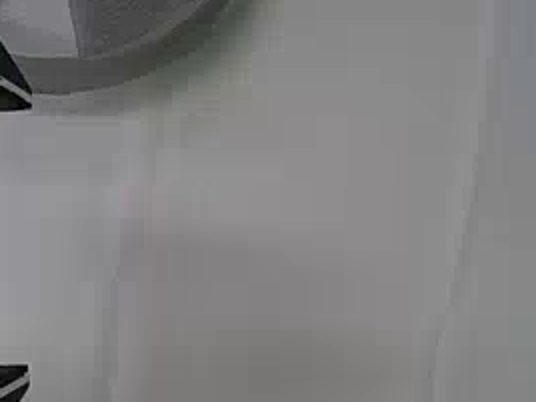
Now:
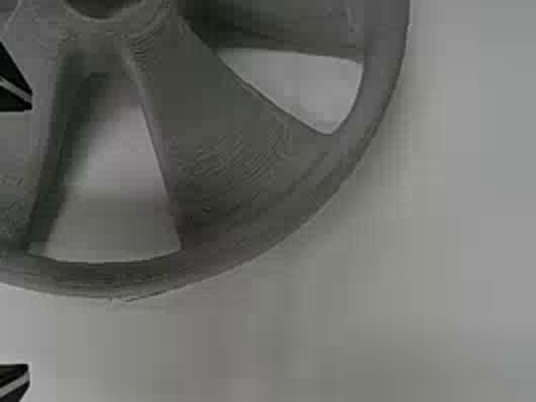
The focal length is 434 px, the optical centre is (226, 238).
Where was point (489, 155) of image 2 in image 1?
[318, 45]
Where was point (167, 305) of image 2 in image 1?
[64, 119]
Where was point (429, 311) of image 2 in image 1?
[262, 151]
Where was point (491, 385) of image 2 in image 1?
[299, 208]
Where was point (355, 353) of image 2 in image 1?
[205, 174]
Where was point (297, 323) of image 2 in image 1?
[164, 146]
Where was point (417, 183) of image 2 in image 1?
[264, 57]
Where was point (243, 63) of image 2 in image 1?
out of view
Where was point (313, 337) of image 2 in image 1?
[175, 158]
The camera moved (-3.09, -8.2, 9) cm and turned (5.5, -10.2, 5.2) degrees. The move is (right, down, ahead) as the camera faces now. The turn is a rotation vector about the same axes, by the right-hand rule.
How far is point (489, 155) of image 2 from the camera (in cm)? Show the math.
Match in image 1: (318, 45)
Lens distortion: small
With the camera's turn undone = (318, 45) rotated by (-5.5, 10.2, -5.2) degrees = (381, 74)
Disparity in x = 381 - 489 = -108 px
Pixels from centre = 381 - 226 = 155 px
Depth = (focal length × move right - pixels from centre × move ahead) / disparity = (434 × (-3.09) - 155 × 9) / (-108) = (-1341.06 - 1395) / (-108) = -2736.06 / (-108) = 25.3 cm
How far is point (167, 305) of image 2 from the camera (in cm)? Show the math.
Match in image 1: (64, 119)
Lens distortion: small
With the camera's turn undone = (64, 119) rotated by (-5.5, 10.2, -5.2) degrees = (142, 178)
Disparity in y = 178 - 305 = -127 px
Pixels from centre = 178 - 238 = -60 px
Depth = (focal length × move down - pixels from centre × move ahead) / disparity = (434 × (-8.2) - (-60) × 9) / (-127) = (-3558.8 - (-540)) / (-127) = -3018.8 / (-127) = 23.8 cm
